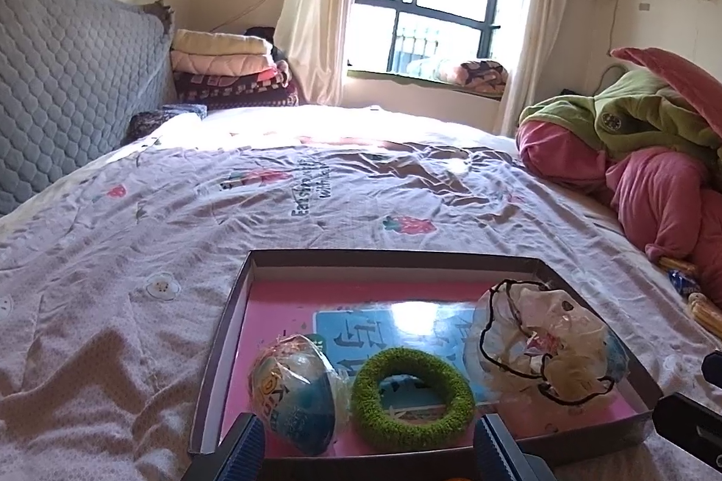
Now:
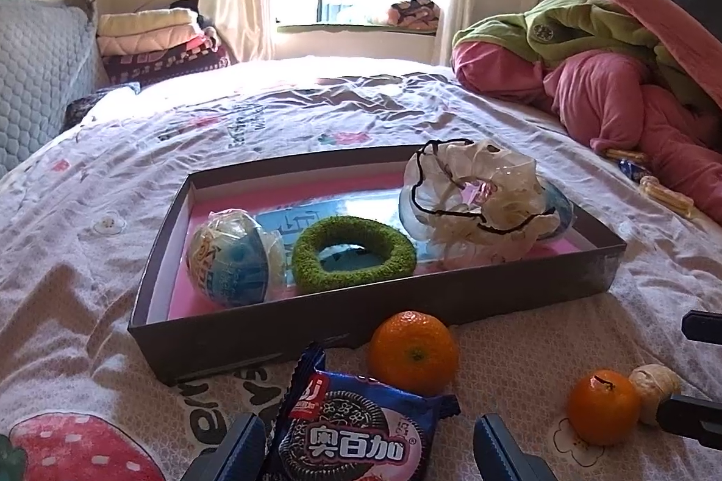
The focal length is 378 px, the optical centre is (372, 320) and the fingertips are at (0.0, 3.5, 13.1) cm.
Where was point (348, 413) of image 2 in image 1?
out of view
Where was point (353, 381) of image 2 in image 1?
out of view
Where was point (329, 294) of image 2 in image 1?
[391, 457]
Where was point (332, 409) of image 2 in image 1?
out of view
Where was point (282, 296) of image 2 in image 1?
[345, 447]
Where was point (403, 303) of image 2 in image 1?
[457, 466]
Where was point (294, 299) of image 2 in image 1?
[358, 457]
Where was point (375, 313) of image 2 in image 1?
[430, 471]
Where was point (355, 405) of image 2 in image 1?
out of view
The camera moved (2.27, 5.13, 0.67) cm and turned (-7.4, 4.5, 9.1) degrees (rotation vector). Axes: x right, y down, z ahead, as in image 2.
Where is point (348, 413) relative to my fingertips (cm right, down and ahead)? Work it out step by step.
Match in image 1: out of view, so can't triangulate
Depth ≈ 13.3 cm
Right of the camera = (x − centre x) × depth ÷ focal length = (348 − 372) × 13.3 ÷ 378 = -0.8 cm
Down from the camera = (y − centre y) × depth ÷ focal length = (413 − 320) × 13.3 ÷ 378 = 3.3 cm
Offset = (right, down, depth) − fingertips = (-0.8, 3.3, 13.3) − (0.0, 3.5, 13.1) = (-0.8, -0.2, 0.2) cm
Between the fingers? yes
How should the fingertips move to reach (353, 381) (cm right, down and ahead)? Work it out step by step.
Match in image 1: out of view, so can't triangulate
Depth ≈ 14.1 cm
Right of the camera = (x − centre x) × depth ÷ focal length = (353 − 372) × 14.1 ÷ 378 = -0.7 cm
Down from the camera = (y − centre y) × depth ÷ focal length = (381 − 320) × 14.1 ÷ 378 = 2.3 cm
Offset = (right, down, depth) − fingertips = (-0.7, 2.3, 14.1) − (0.0, 3.5, 13.1) = (-0.7, -1.2, 1.0) cm
Between the fingers? maybe
